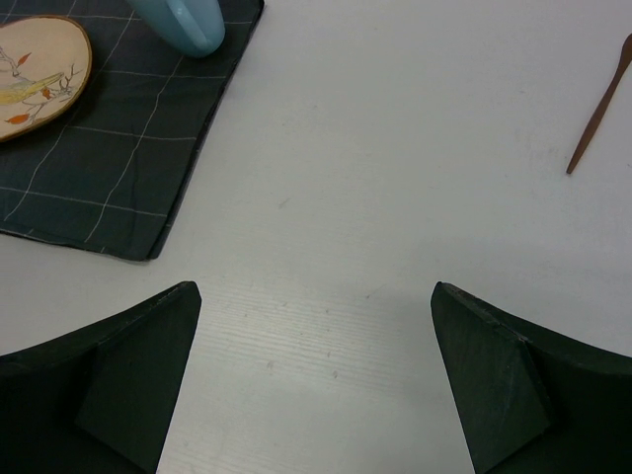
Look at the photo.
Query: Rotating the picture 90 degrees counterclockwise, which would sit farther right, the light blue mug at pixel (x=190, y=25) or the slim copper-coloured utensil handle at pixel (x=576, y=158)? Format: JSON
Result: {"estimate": "the slim copper-coloured utensil handle"}
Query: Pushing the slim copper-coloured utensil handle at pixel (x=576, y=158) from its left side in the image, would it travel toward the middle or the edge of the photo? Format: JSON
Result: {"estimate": "the edge"}
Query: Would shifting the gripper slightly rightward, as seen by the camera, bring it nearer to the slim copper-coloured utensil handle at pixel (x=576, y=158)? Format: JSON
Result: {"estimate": "yes"}
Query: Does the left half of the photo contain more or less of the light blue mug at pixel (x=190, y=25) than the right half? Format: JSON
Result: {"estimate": "more"}
